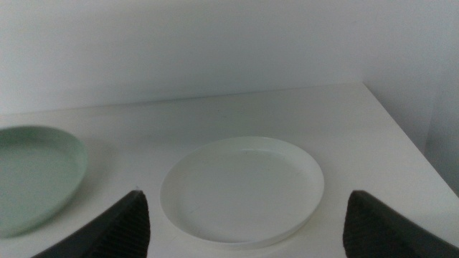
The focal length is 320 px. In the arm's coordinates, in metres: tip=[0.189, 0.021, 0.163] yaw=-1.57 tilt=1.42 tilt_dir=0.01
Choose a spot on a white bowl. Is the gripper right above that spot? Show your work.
White bowl: at (244, 187)
Spot straight below the gripper: below the picture
Gap right in the picture ≈ -0.003 m
Gap up in the picture ≈ 0.211 m
Picture right, in the arm's axes = (cos(yaw), sin(yaw)) = (cos(-1.57), sin(-1.57)) = (0.001, -1.000)
Picture up, in the arm's axes = (-sin(yaw), cos(yaw)) = (1.000, 0.001)
Move = gap right · picture right + gap up · picture up = -0.003 · (0.001, -1.000) + 0.211 · (1.000, 0.001) = (0.211, 0.003) m
Goal = tip + move = (0.189, 0.021) + (0.211, 0.003) = (0.400, 0.024) m
Length of the move = √(0.211² + 0.003²) = 0.211 m
Lined up (within 0.02 m)? 0.211 ≥ 0.02, so no
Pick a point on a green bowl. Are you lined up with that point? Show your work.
Green bowl: at (32, 172)
Spot straight below the gripper: below the picture
Gap right in the picture ≈ -0.301 m
Gap up in the picture ≈ 0.285 m
Picture right, in the arm's axes = (cos(yaw), sin(yaw)) = (cos(-1.57), sin(-1.57)) = (0.001, -1.000)
Picture up, in the arm's axes = (-sin(yaw), cos(yaw)) = (1.000, 0.001)
Move = gap right · picture right + gap up · picture up = -0.301 · (0.001, -1.000) + 0.285 · (1.000, 0.001) = (0.285, 0.301) m
Goal = tip + move = (0.189, 0.021) + (0.285, 0.301) = (0.474, 0.322) m
Length of the move = √(0.285² + 0.301²) = 0.415 m
Lined up (within 0.02 m)? 0.415 ≥ 0.02, so no
